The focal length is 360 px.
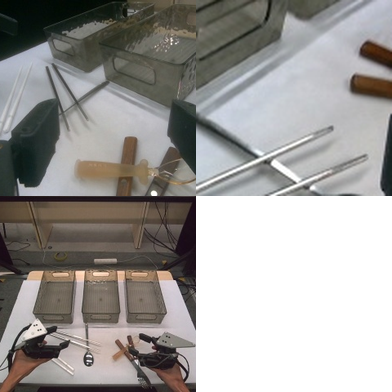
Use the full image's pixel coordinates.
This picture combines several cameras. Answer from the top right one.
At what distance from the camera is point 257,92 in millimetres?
300

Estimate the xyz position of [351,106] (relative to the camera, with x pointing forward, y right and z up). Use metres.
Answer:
(0.308, 0.045, -0.007)

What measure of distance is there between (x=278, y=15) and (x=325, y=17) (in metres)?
0.084

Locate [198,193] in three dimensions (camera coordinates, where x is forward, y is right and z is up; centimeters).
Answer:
(22.6, -6.2, -6.2)

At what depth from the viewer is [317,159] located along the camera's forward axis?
0.263 m

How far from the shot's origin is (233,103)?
11.30 inches

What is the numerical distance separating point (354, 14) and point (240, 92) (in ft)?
0.586

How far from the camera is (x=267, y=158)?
248 mm

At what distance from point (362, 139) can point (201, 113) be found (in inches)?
4.87

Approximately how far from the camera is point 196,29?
242mm

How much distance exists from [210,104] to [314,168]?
0.093 meters

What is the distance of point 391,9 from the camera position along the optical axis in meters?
0.430

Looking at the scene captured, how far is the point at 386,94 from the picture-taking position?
0.317 metres

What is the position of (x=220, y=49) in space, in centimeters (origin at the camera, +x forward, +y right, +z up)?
(28.1, -5.8, 3.8)

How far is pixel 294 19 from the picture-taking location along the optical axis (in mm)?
386

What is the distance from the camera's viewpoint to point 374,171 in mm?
266

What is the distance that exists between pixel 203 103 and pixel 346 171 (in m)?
0.119

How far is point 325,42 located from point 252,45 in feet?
0.268
